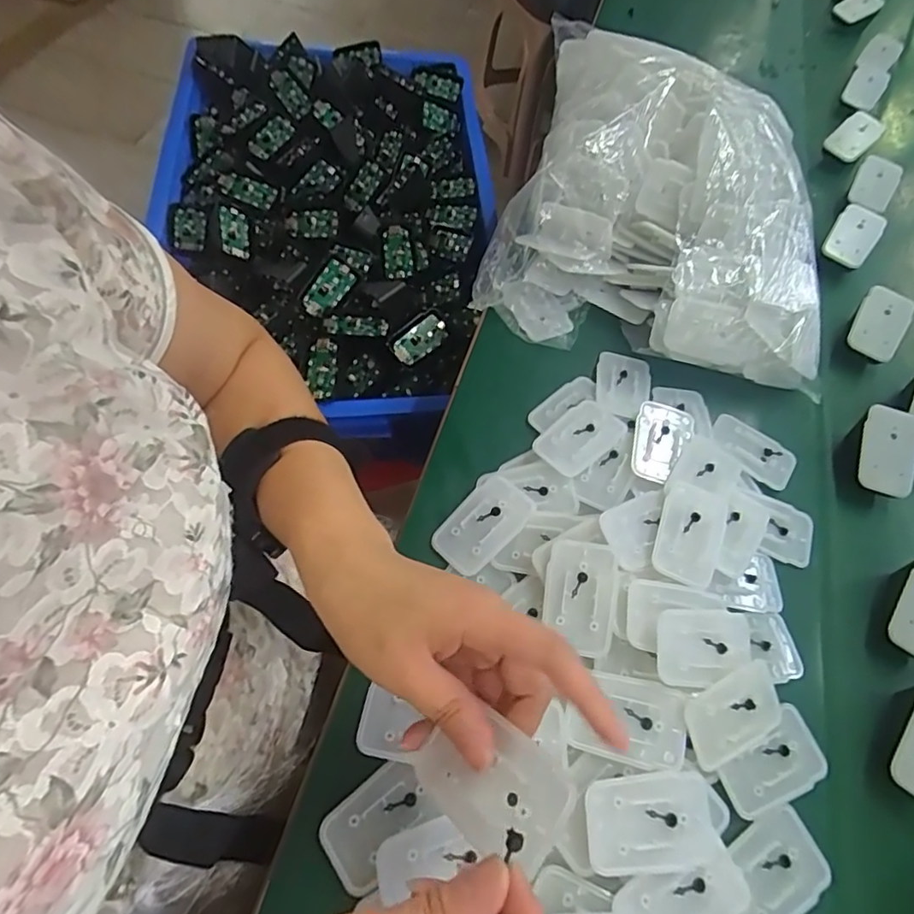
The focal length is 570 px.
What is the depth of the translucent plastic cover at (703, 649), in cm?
34.3
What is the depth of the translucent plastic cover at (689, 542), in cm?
38.7
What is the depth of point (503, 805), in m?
0.237
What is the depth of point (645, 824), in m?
0.297
